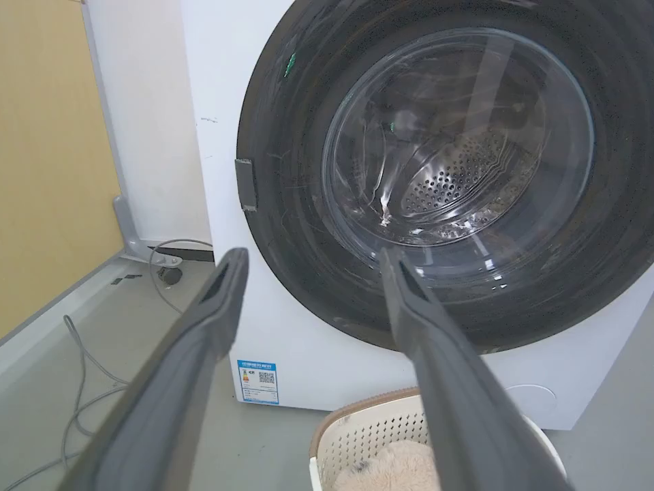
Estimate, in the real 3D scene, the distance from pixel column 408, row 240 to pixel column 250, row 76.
29.5 cm
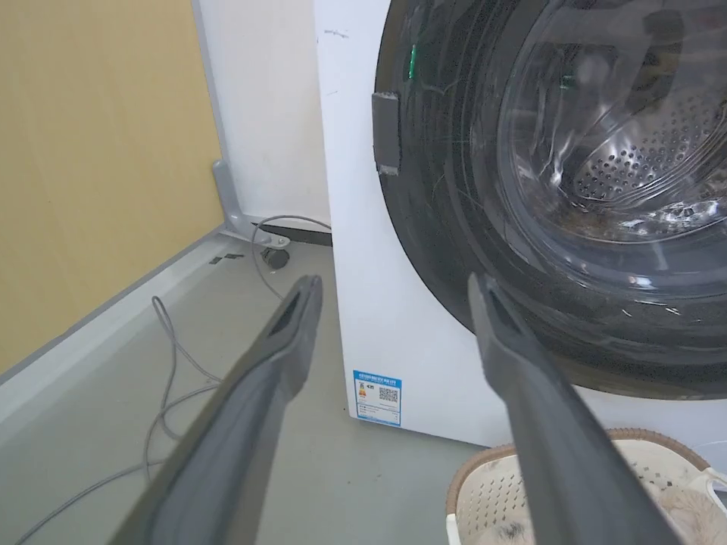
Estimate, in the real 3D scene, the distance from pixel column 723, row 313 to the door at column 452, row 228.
25.7 cm
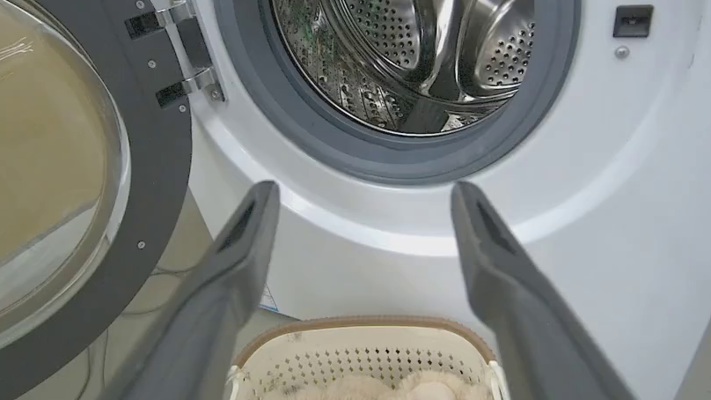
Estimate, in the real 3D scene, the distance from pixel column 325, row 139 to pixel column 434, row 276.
19.8 cm
